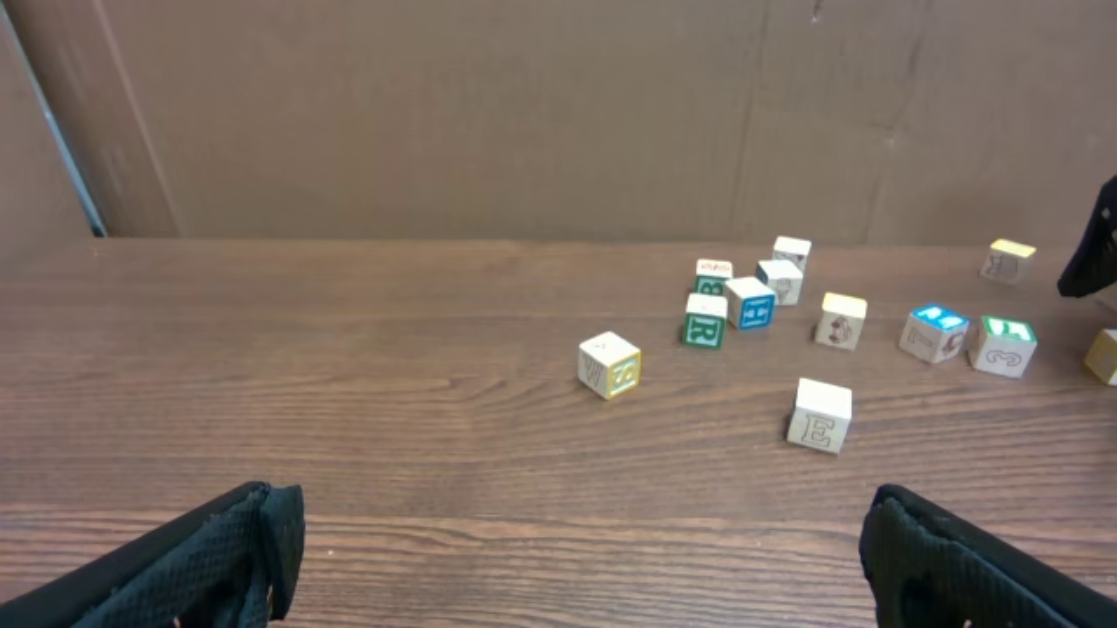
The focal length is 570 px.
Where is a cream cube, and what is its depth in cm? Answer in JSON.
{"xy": [777, 271], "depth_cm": 49.0}
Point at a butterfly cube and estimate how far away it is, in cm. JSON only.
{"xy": [932, 339], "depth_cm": 41.3}
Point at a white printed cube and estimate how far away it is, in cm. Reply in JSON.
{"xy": [824, 400], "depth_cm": 33.6}
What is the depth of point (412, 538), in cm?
28.9
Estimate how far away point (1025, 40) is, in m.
0.515
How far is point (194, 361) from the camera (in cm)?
42.5
